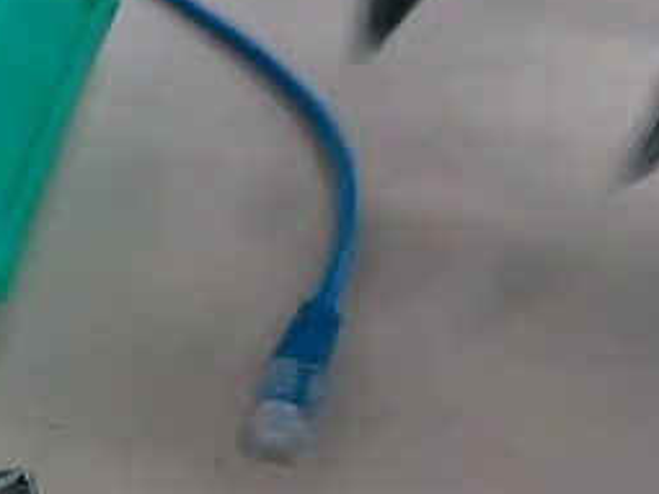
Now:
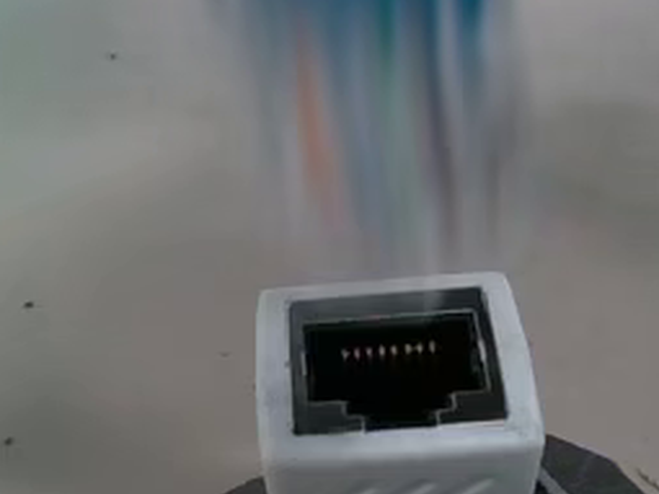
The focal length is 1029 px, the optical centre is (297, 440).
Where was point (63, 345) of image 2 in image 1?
[76, 462]
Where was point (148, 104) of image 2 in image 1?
[174, 295]
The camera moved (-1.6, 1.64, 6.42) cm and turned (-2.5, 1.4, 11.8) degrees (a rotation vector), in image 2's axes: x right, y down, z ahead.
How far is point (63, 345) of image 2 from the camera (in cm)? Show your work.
Match in image 1: (76, 462)
Lens distortion: small
Without the rotation = (76, 462) rotated by (2.5, -1.4, -11.8) degrees = (55, 465)
Shift in y = 465 − 345 = 120 px
Pixels from centre = 465 − 440 = 25 px
Depth = (focal length × move down − pixels from centre × move ahead) / shift = (1029 × 1.64 − 25 × 6.42) / 120 = (1687.56 − 160.5) / 120 = 1527.06 / 120 = 12.7 cm
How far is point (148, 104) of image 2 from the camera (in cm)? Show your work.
Match in image 1: (174, 295)
Lens distortion: small
Without the rotation = (174, 295) rotated by (2.5, -1.4, -11.8) degrees = (116, 280)
Shift in y = 280 − 104 = 176 px
Pixels from centre = 280 − 440 = -160 px
Depth = (focal length × move down − pixels from centre × move ahead) / shift = (1029 × 1.64 − (-160) × 6.42) / 176 = (1687.56 − (-1027.2)) / 176 = 2714.76 / 176 = 15.4 cm
